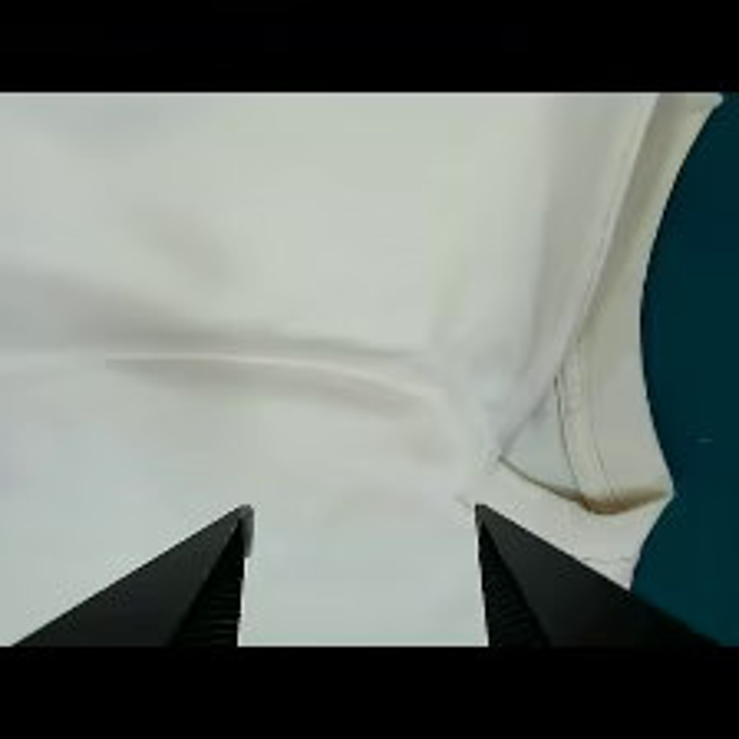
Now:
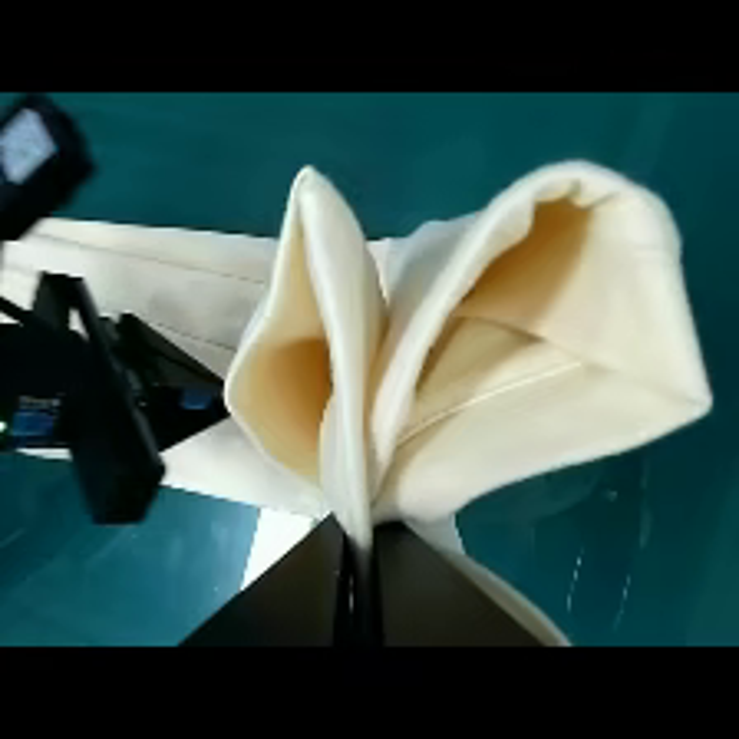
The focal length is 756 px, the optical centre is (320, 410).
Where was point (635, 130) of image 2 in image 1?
out of view
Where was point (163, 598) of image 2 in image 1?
out of view
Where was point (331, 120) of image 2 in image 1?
out of view
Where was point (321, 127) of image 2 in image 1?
out of view
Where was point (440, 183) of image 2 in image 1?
out of view
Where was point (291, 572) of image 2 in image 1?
on the gripper
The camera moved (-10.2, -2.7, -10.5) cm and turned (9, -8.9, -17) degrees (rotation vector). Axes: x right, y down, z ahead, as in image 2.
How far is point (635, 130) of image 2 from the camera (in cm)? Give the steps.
Match in image 1: out of view, so can't triangulate
Depth by eye ≈ 38.9 cm
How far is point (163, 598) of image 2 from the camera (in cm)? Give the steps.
Match in image 1: out of view, so can't triangulate
Depth by eye ≈ 48.0 cm
